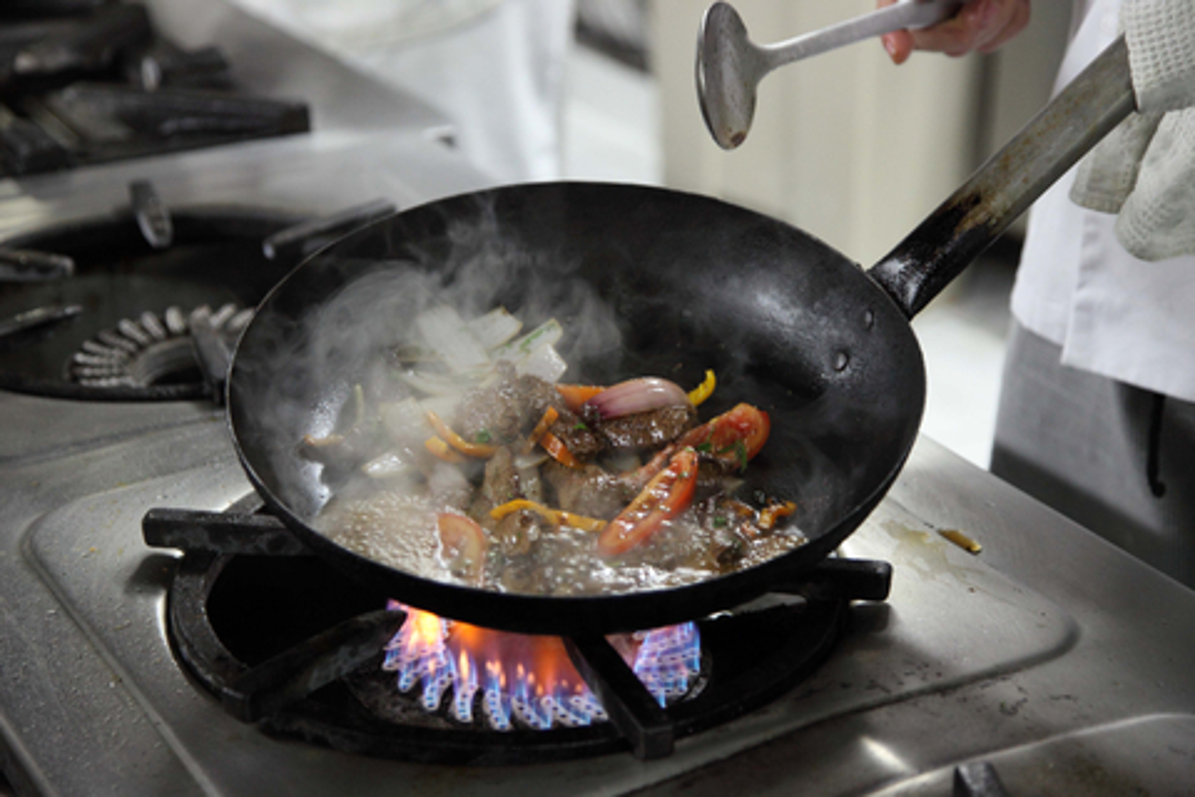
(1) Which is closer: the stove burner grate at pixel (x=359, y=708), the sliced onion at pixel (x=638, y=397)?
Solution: the stove burner grate
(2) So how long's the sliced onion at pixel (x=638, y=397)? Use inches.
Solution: 2.0 inches
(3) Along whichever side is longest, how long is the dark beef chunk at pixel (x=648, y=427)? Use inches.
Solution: 1.8 inches
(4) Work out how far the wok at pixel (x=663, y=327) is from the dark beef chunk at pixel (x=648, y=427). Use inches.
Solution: 3.1 inches
